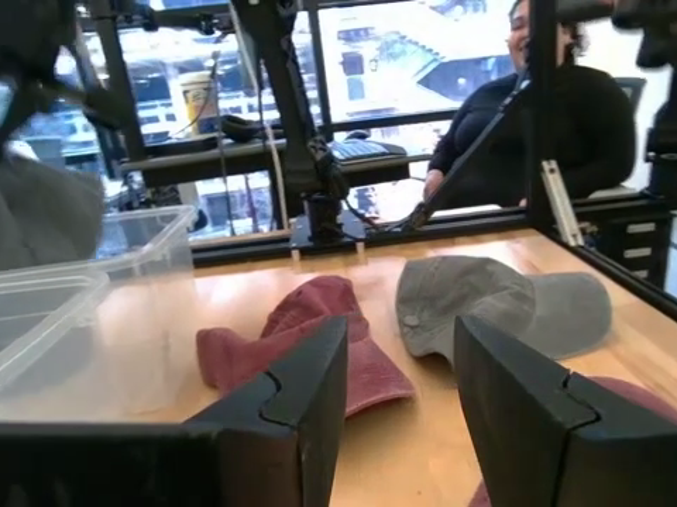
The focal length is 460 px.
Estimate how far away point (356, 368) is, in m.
0.364
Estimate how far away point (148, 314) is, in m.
0.384
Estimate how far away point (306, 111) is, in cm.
69.0
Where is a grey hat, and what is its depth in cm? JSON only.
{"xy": [550, 309], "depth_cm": 43.1}
